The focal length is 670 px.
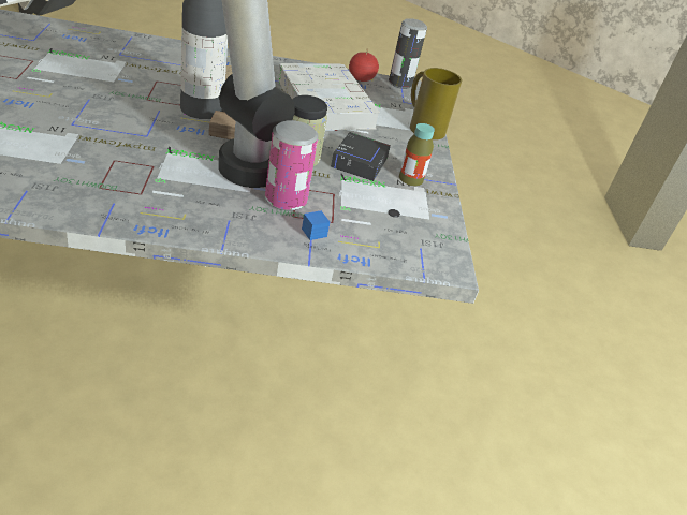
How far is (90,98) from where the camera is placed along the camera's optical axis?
1.176 metres

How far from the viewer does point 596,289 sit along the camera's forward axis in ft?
6.618

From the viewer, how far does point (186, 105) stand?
1178mm

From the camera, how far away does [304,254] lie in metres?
0.948

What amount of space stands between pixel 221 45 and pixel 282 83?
22.6cm

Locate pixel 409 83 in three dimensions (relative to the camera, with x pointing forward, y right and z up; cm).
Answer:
(141.9, 13.9, 36.8)

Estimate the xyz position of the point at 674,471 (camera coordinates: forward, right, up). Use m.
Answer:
(1.538, 0.758, -0.490)

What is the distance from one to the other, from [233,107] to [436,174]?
38.3 centimetres

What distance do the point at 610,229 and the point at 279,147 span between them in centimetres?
167.1

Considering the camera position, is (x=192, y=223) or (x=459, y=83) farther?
(x=459, y=83)

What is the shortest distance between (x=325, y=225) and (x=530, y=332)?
1032mm

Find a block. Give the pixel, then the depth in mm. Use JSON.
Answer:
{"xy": [316, 225], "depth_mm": 961}

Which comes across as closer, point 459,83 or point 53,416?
point 459,83

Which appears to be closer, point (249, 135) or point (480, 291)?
point (249, 135)

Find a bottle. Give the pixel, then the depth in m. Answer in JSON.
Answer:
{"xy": [418, 156], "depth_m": 1.100}

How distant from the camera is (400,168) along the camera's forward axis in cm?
114.1

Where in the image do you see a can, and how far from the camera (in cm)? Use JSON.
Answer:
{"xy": [407, 53], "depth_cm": 137.2}

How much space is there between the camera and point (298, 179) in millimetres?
983

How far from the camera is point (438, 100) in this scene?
1.222 meters

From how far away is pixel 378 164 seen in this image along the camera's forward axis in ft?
3.663
